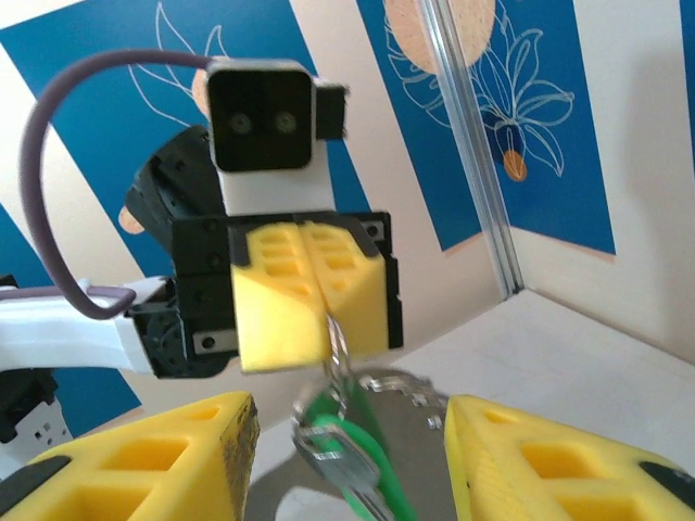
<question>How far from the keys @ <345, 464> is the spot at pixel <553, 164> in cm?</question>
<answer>67.9</answer>
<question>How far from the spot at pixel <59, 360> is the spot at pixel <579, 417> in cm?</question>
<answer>59.5</answer>
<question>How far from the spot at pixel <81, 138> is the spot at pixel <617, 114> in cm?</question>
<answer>75.3</answer>
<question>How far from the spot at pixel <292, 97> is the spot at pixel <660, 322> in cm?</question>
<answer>66.5</answer>
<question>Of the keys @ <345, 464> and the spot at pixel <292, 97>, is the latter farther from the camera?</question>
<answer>yes</answer>
